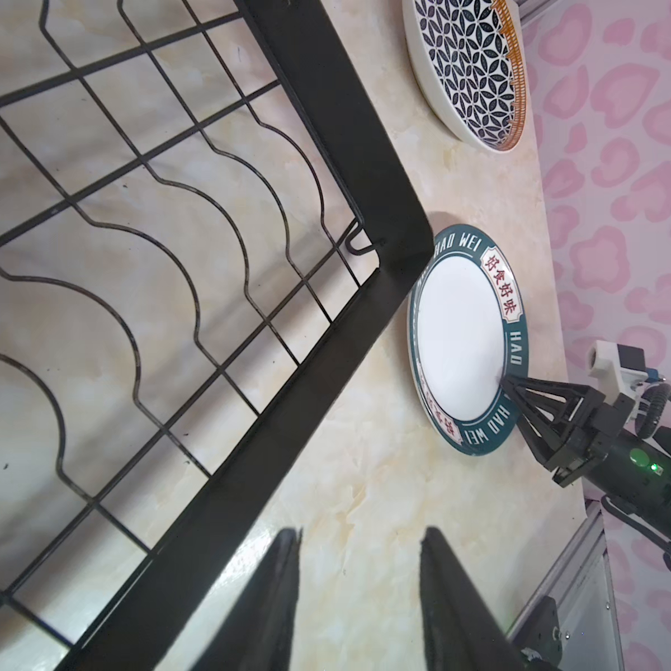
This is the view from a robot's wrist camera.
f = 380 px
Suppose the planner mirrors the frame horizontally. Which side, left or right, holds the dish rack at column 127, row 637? right
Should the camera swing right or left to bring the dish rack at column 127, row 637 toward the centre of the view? left
